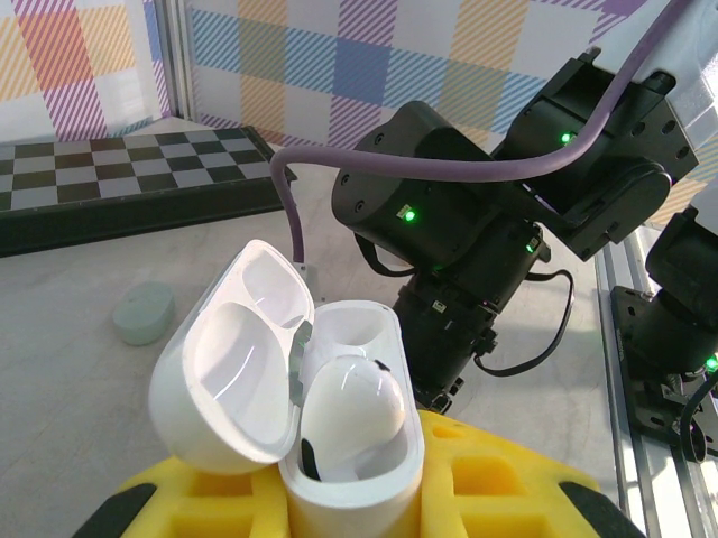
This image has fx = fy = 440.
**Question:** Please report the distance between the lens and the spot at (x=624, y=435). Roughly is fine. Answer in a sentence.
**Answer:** It's 35 cm away.

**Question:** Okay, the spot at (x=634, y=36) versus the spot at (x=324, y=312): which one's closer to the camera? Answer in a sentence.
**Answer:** The spot at (x=324, y=312) is nearer.

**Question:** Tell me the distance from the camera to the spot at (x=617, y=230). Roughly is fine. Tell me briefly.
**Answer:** 21 cm, roughly.

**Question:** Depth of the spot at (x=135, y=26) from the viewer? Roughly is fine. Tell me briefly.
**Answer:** Approximately 70 cm.

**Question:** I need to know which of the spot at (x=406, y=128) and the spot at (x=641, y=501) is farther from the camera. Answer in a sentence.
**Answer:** I'd go with the spot at (x=641, y=501).

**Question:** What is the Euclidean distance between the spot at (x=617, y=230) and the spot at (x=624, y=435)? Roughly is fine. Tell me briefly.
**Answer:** Straight line: 22 cm.

